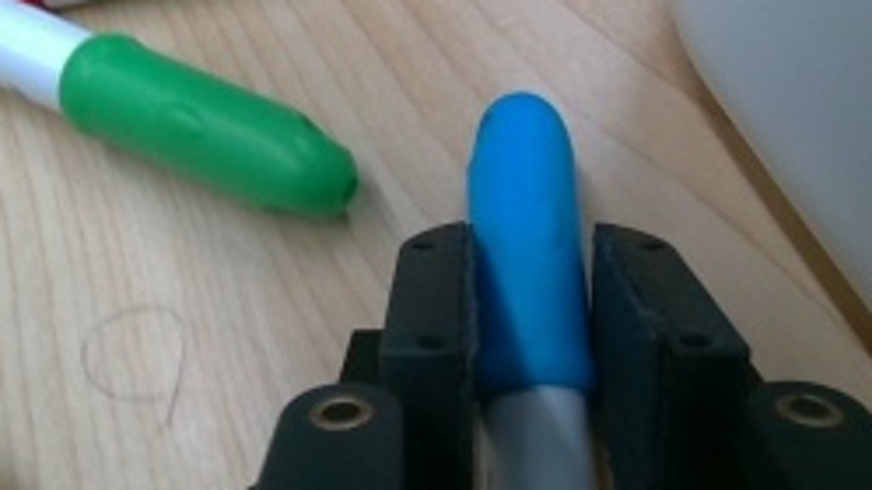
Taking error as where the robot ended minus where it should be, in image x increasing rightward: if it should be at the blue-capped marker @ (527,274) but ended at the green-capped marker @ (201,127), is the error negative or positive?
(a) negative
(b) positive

(a)

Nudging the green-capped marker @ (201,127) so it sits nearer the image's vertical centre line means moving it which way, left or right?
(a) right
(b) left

(a)

